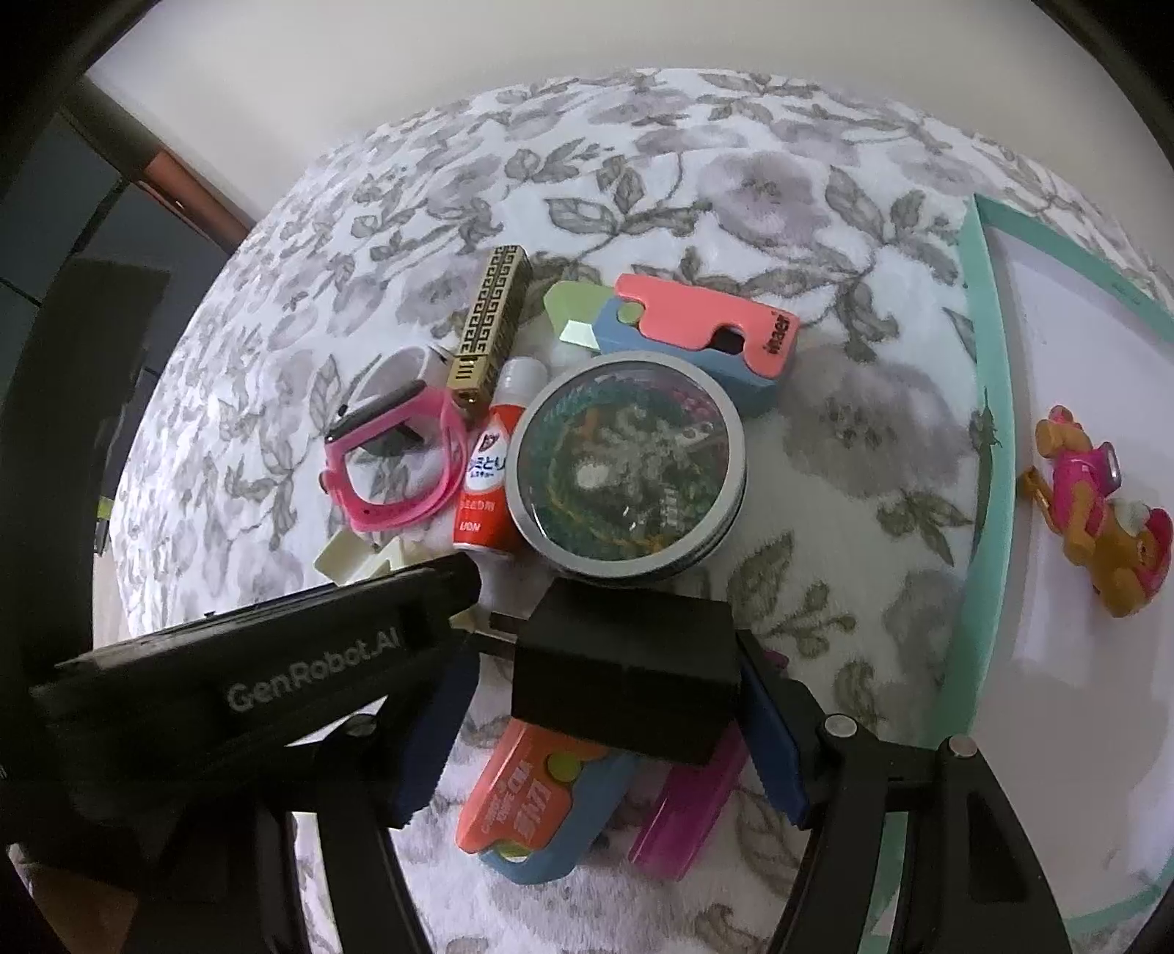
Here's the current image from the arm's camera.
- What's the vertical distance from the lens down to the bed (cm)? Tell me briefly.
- It's 14.3 centimetres up.
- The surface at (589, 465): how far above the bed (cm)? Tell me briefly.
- It's 2.7 centimetres up.
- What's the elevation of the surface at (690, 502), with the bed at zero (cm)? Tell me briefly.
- Its height is 2.6 centimetres.
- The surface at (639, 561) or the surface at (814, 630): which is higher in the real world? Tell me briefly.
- The surface at (639, 561) is higher.
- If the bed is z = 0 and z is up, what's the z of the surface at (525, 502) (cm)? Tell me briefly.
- It's 3.1 centimetres up.
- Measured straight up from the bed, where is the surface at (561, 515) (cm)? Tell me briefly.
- It's 2.9 centimetres up.
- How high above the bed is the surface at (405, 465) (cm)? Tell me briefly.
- Its height is 0.0 centimetres.
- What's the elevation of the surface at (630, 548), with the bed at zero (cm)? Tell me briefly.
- Its height is 2.7 centimetres.
